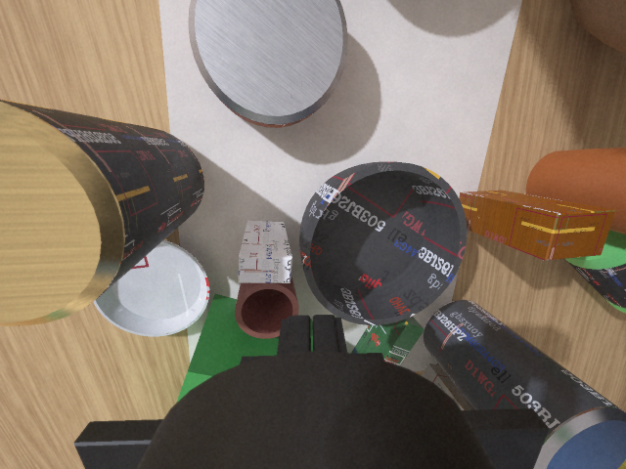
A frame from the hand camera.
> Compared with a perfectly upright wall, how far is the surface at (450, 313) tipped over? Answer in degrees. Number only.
0
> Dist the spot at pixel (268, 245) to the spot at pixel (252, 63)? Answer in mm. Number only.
98
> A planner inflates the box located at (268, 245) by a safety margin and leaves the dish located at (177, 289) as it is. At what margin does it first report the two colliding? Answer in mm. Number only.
36
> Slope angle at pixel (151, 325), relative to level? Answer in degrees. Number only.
54
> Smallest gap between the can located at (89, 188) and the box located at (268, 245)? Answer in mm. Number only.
35
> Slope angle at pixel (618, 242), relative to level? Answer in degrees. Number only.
90
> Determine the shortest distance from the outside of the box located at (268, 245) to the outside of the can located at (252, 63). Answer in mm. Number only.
66
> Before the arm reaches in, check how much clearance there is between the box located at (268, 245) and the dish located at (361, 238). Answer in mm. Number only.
10
